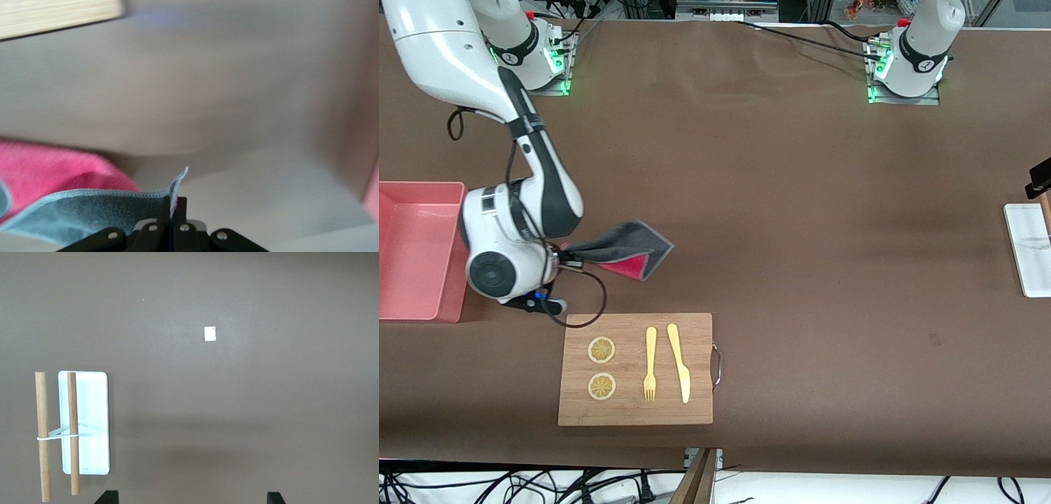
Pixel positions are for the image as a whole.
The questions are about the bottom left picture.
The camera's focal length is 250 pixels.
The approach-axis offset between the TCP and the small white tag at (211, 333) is 409 mm.
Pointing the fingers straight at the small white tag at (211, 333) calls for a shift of 13 mm to the right and 177 mm up.
